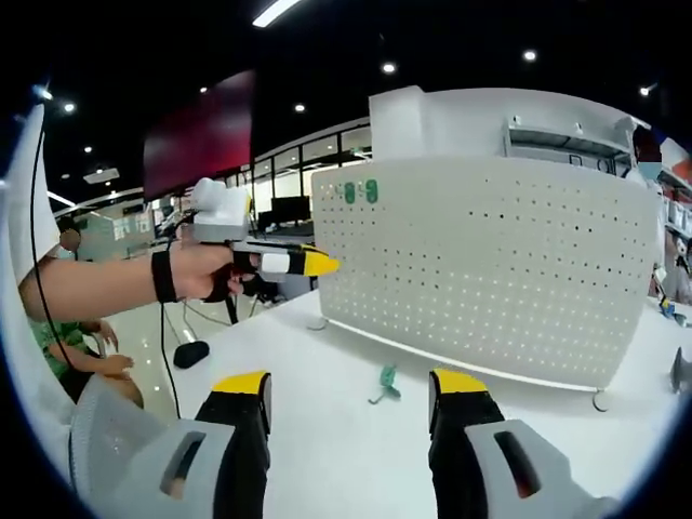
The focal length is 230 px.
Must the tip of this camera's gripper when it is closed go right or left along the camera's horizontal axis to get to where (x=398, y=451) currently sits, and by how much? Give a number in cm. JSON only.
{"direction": "right", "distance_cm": 5.3}

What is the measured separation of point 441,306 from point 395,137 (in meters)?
2.652

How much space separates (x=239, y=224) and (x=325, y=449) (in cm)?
30.6

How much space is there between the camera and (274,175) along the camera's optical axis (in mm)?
4923

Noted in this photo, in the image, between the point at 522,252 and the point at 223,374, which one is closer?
the point at 522,252

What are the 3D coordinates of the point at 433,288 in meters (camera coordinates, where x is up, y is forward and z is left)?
(-0.036, 0.383, -0.146)

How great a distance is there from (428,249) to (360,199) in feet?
0.533

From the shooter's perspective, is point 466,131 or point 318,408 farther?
point 466,131

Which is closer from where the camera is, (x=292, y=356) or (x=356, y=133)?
(x=292, y=356)

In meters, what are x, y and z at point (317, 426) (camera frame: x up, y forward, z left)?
(-0.233, 0.274, 0.048)

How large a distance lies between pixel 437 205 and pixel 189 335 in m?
2.422

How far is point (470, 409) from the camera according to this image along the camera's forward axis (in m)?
0.066

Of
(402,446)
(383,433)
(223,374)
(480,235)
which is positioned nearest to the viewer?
(402,446)

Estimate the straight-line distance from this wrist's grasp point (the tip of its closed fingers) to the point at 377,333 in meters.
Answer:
0.378

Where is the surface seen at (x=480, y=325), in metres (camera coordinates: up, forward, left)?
(-0.101, 0.339, -0.225)

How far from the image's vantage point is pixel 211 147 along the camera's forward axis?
53.6 centimetres

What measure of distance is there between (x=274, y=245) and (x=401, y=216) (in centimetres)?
22.0

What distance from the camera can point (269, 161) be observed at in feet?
16.161

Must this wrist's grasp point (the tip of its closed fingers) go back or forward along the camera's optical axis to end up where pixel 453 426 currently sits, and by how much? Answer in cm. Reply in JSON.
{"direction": "back", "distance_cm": 7.0}

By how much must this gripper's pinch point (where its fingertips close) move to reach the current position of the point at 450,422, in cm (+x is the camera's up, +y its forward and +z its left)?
(0.1, -6.6, -2.4)

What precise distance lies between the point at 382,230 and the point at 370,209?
0.047 m

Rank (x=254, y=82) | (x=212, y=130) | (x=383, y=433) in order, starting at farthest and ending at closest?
(x=212, y=130)
(x=254, y=82)
(x=383, y=433)

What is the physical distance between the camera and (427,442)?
9.07 inches

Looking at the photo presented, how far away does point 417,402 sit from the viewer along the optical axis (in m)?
0.308

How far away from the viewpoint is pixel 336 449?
235 mm

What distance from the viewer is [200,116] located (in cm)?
50.7

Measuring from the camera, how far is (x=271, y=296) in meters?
2.585
